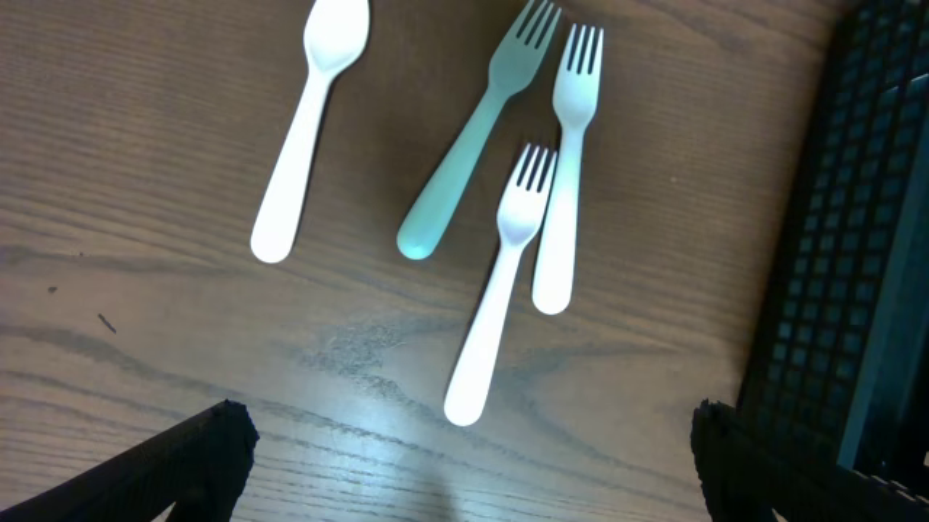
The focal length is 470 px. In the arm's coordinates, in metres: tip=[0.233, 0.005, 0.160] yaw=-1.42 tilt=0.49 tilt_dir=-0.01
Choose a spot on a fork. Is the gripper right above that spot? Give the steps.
Fork: at (520, 212)
Where the gripper would land: (439, 328)
Gap right in the picture ≈ 0.044 m
Gap up in the picture ≈ 0.065 m
Picture right, in the arm's axes = (cos(yaw), sin(yaw)) = (cos(-1.42), sin(-1.42)) = (0.150, -0.989)
Picture up, in the arm's axes = (-sin(yaw), cos(yaw)) = (0.989, 0.150)
Move = gap right * picture right + gap up * picture up = 0.044 * (0.150, -0.989) + 0.065 * (0.989, 0.150) = (0.071, -0.034) m
Goal = tip + move = (0.233, 0.005) + (0.071, -0.034) = (0.304, -0.029) m
Length of the move = sqrt(0.071^2 + (-0.034)^2) = 0.079 m
Lined up (within 0.02 m)? 0.079 >= 0.02, so no
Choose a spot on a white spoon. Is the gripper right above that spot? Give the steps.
White spoon: at (337, 29)
Where the gripper would land: (439, 328)
Gap right in the picture ≈ -0.058 m
Gap up in the picture ≈ 0.164 m
Picture right, in the arm's axes = (cos(yaw), sin(yaw)) = (cos(-1.42), sin(-1.42)) = (0.150, -0.989)
Picture up, in the arm's axes = (-sin(yaw), cos(yaw)) = (0.989, 0.150)
Move = gap right * picture right + gap up * picture up = -0.058 * (0.150, -0.989) + 0.164 * (0.989, 0.150) = (0.153, 0.082) m
Goal = tip + move = (0.233, 0.005) + (0.153, 0.082) = (0.386, 0.087) m
Length of the move = sqrt(0.153^2 + 0.082^2) = 0.174 m
Lined up (within 0.02 m)? 0.174 >= 0.02, so no
